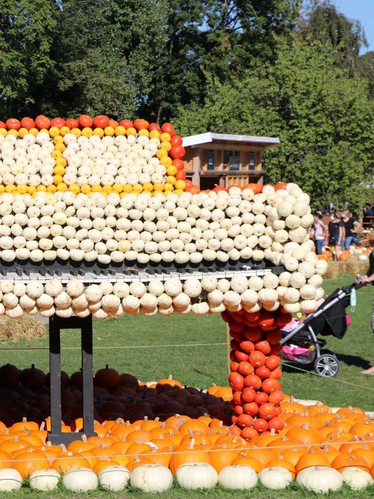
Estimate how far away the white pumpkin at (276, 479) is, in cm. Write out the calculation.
Endpoints: (259, 478), (293, 478)
Real size ≈ 24.6 cm
Apparent size = 293 − 259 = 34 px
Focal length ≈ 810 px
Depth = focal length × real size / apparent size = 810 × 24.6 / 34 = 586.1 cm
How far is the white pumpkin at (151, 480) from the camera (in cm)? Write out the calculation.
Endpoints: (130, 478), (173, 478)
Real size ≈ 30.6 cm
Apparent size = 173 − 130 = 43 px
Depth = focal length × real size / apparent size = 810 × 30.6 / 43 = 576.4 cm
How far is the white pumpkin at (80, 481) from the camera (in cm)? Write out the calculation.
Endpoints: (61, 480), (98, 480)
Real size ≈ 26.0 cm
Apparent size = 98 − 61 = 37 px
Depth = focal length × real size / apparent size = 810 × 26.0 / 37 = 569.2 cm
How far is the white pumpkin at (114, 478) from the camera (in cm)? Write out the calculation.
Endpoints: (98, 478), (129, 478)
Real size ≈ 22.5 cm
Apparent size = 129 − 98 = 31 px
Depth = focal length × real size / apparent size = 810 × 22.5 / 31 = 587.9 cm
